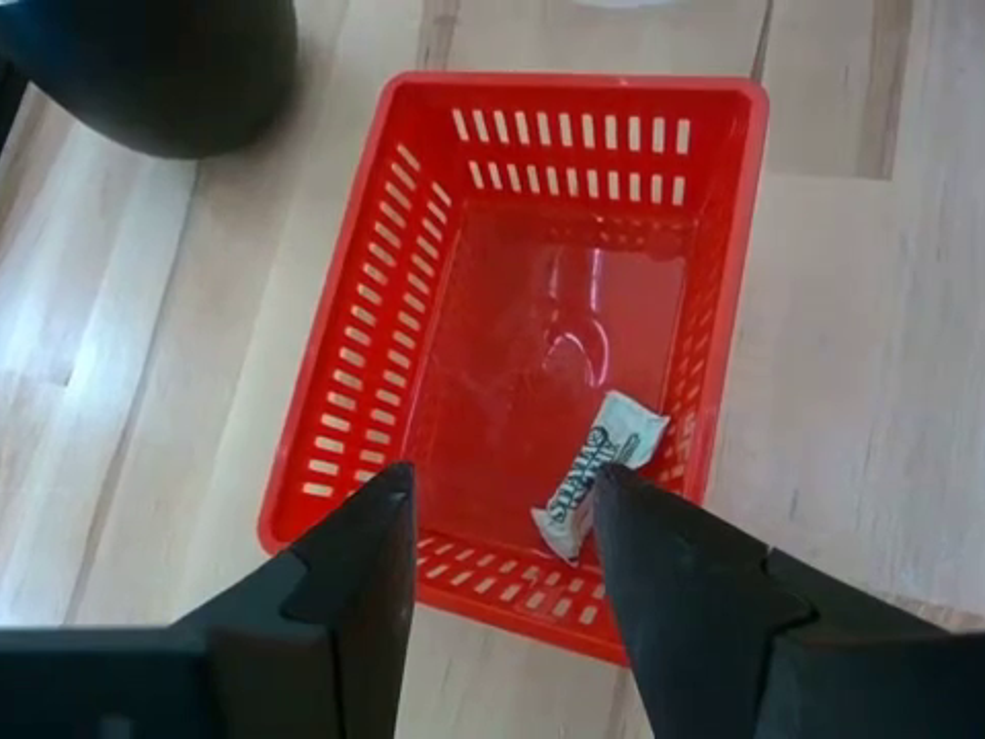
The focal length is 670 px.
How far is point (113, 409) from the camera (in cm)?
28.1
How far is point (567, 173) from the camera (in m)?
0.223
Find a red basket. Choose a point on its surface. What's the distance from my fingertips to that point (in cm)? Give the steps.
Where the fingertips would meet: pixel (508, 492), depth ≈ 11.0 cm
Red basket: pixel (401, 226), depth ≈ 22.1 cm
Ahead = object depth − fingertip depth = 22.1 − 11.0 = 11.1 cm
Right of the fingertips ≈ -2.5 cm
Down from the fingertips ≈ -6.8 cm
Distance = √(ahead² + right² + down²) = √(11.1² + (-2.5)² + (-6.8)²) = 13.3 cm
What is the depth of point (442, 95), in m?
0.206
